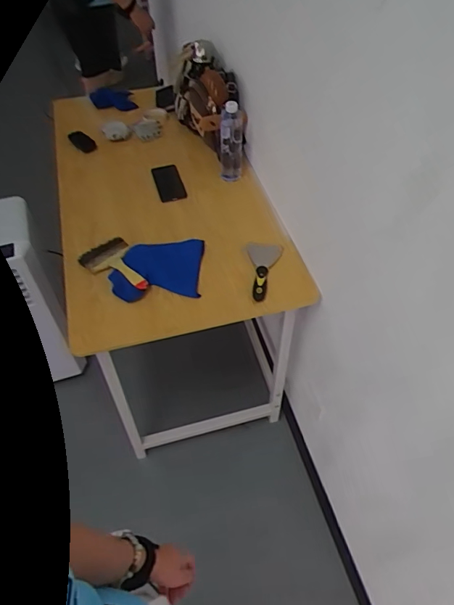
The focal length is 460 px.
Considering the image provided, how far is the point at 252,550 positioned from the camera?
137.2 centimetres

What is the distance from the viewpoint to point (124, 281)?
1.111 m

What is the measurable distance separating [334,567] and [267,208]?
41.15 inches

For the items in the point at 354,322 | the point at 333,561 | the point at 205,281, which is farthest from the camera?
the point at 333,561

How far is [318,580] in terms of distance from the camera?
1.321m

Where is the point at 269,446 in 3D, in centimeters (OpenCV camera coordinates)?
(14.1, 47.8, 152.9)

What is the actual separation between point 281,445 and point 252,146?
95.0 centimetres

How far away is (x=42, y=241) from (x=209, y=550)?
1156 millimetres

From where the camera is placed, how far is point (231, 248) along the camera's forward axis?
1.215 metres

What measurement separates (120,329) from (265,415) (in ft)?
2.434

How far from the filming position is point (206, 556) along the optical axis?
1379 mm

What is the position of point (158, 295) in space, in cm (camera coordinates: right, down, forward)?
(-16.2, -1.6, 108.9)

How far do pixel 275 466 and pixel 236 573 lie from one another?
32.5 centimetres

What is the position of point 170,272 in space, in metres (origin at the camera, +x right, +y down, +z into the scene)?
(-0.142, -0.075, 1.152)

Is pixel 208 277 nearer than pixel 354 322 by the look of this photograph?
No

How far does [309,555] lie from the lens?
1342 mm

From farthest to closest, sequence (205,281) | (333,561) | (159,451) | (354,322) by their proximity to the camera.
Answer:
1. (159,451)
2. (333,561)
3. (205,281)
4. (354,322)

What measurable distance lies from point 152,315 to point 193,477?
0.694m

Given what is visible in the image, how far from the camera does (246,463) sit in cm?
149.3

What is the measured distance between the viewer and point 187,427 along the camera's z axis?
61.74 inches

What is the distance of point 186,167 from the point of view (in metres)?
1.378

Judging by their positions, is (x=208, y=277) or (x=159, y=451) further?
(x=159, y=451)

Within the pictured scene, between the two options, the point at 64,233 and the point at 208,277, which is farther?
the point at 64,233
